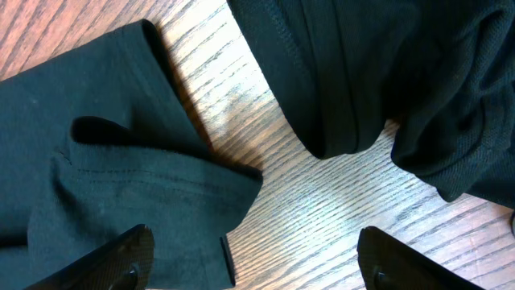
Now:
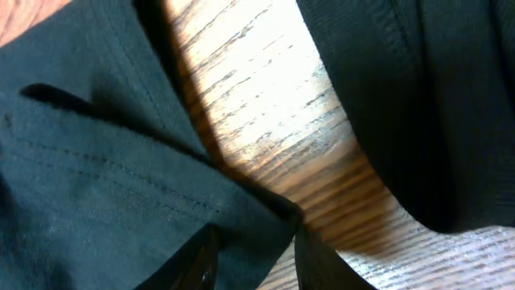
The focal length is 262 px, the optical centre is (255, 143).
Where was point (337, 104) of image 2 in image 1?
[275, 99]
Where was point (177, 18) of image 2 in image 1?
[172, 46]
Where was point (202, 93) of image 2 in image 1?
[191, 94]
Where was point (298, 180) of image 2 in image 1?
[255, 144]
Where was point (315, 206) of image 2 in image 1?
[266, 159]
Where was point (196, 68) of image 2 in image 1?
[186, 78]
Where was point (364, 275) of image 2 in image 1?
[298, 197]
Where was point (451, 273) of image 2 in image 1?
[343, 188]
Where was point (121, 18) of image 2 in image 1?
[138, 50]
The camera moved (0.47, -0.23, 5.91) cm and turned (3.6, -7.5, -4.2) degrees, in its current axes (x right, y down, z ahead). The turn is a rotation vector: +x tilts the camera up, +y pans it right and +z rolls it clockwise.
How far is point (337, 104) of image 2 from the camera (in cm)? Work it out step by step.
In image 1: (275, 99)
Lens distortion: small
Without the rotation = (275, 99) rotated by (-3.6, 7.5, 4.2) degrees = (312, 118)
Shift in x = 312 - 337 = -25 px
Pixels from centre = 312 - 255 = 57 px
Depth = (focal length · move right - pixels from centre · move ahead) / shift = (262 · 0.47 - 57 · 5.91) / (-25) = (123.14 - 336.87) / (-25) = -213.73 / (-25) = 8.5 cm
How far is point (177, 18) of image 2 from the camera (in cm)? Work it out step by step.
In image 1: (172, 46)
Lens distortion: small
Without the rotation = (172, 46) rotated by (-3.6, 7.5, 4.2) degrees = (216, 63)
Shift in y = 63 - 18 = 45 px
Pixels from centre = 63 - 143 = -80 px
Depth = (focal length · move down - pixels from centre · move ahead) / shift = (262 · (-0.23) - (-80) · 5.91) / 45 = (-60.26 - (-472.8)) / 45 = 412.54 / 45 = 9.2 cm
